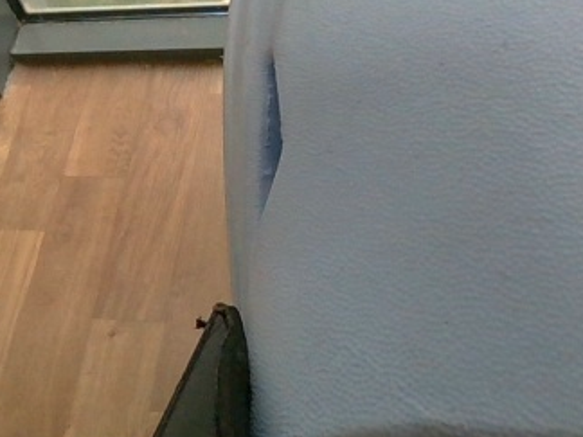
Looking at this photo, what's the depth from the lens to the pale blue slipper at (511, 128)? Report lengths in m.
Close to 0.072 meters.
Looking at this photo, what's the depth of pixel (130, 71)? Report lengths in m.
Close to 1.152 meters.
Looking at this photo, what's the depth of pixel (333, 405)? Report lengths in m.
Close to 0.073 meters.
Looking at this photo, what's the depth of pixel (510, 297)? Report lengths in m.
Close to 0.068 meters.
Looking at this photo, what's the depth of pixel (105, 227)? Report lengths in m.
Close to 1.006 meters.
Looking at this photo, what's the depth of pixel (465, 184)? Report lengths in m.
Close to 0.072 meters.
